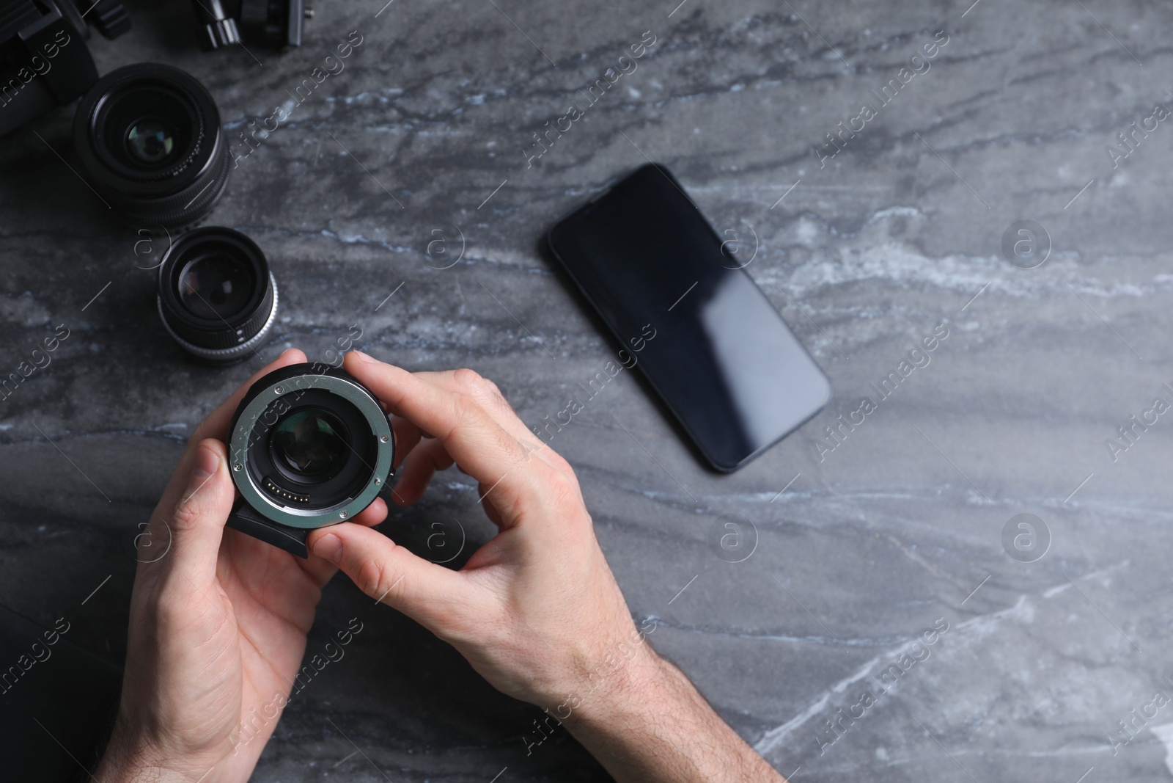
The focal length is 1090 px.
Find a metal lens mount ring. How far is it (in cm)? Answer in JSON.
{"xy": [292, 395], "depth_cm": 41.5}
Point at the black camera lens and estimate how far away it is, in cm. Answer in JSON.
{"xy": [308, 453], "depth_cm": 43.7}
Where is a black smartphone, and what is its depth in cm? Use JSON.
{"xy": [691, 316], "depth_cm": 53.1}
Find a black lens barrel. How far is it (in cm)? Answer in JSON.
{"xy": [171, 170], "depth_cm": 46.8}
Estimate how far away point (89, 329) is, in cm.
51.6
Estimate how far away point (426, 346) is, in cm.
52.6
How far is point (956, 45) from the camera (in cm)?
56.8
